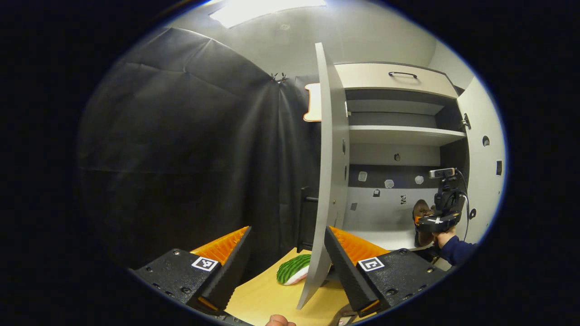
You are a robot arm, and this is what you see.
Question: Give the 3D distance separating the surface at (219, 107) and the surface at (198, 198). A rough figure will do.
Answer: 16 in

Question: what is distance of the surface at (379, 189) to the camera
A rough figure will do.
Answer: 22 in

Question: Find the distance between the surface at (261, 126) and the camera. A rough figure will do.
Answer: 28 in

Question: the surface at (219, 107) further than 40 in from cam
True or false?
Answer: false

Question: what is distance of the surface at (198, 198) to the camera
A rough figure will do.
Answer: 17 in

